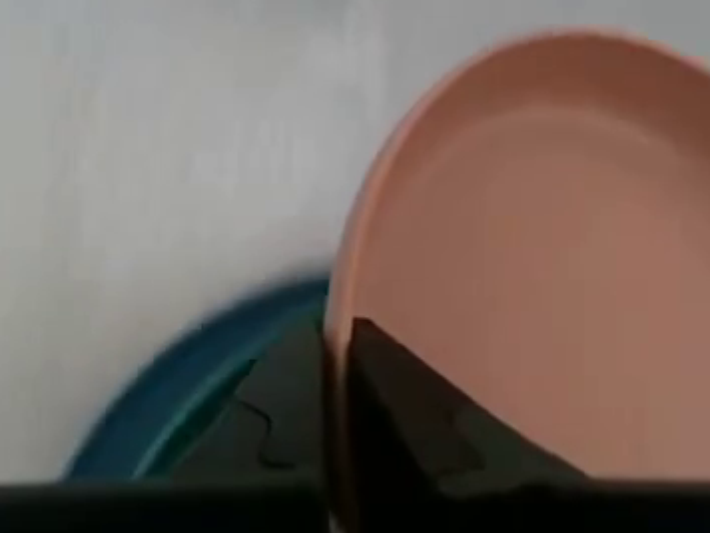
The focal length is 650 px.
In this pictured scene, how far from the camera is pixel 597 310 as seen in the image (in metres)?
0.156

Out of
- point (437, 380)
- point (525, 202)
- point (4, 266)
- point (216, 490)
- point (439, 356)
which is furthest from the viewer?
point (4, 266)

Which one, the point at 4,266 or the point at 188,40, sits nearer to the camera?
the point at 4,266

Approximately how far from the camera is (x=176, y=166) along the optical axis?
24.6 centimetres

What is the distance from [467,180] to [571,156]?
0.107 feet

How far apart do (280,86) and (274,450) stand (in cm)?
22.1

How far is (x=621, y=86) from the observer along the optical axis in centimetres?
16.4

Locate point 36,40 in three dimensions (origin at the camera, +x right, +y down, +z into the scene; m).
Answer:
(-0.126, -0.090, 0.241)

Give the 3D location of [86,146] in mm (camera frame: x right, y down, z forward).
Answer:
(-104, -46, 238)

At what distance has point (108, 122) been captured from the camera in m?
0.242

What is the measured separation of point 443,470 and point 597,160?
121 millimetres

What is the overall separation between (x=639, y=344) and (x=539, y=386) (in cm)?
3.2

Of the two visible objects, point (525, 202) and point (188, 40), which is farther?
point (188, 40)

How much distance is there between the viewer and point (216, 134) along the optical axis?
0.830 feet

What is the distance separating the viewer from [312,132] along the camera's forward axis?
0.865ft

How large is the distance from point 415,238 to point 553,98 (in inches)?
2.11

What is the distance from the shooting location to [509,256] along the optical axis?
0.480 ft

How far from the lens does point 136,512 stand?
0.111 ft

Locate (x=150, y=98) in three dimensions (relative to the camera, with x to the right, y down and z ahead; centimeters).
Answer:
(-8.1, -6.7, 24.9)

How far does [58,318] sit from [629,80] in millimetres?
193

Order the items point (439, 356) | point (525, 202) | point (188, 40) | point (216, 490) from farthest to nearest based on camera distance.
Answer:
point (188, 40) > point (525, 202) > point (439, 356) > point (216, 490)

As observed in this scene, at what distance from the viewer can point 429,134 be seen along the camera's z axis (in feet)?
0.442

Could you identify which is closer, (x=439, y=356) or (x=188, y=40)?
(x=439, y=356)
